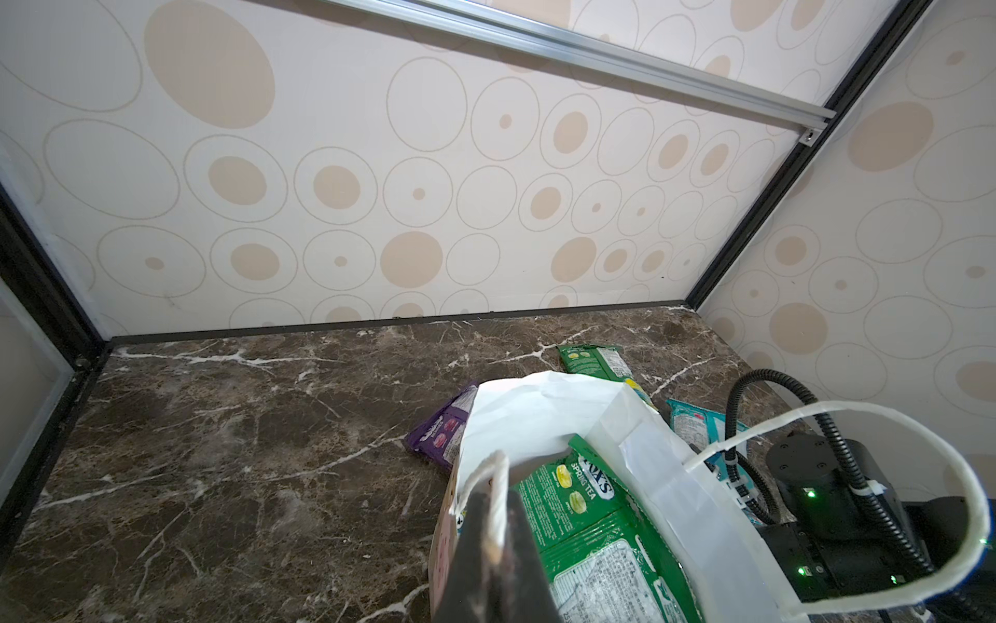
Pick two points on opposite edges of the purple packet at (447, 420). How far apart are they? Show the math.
True size ≈ 12.2 cm
Edges: (427, 455), (470, 383)
Apparent size = √((470 - 427)² + (455 - 383)²) = 84 px
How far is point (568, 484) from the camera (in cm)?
26.6
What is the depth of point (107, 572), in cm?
31.0
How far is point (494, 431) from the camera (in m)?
0.244
